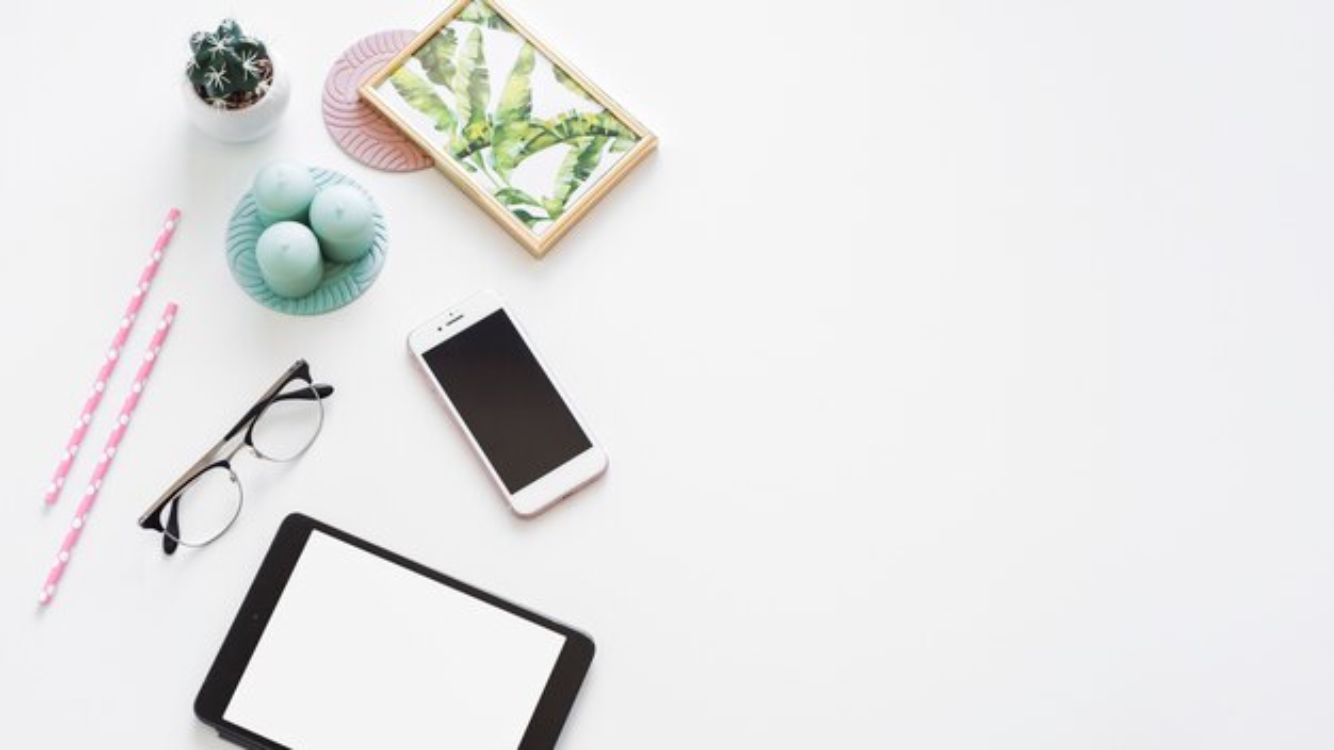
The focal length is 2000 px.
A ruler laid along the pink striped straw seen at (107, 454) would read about 0.2 m.
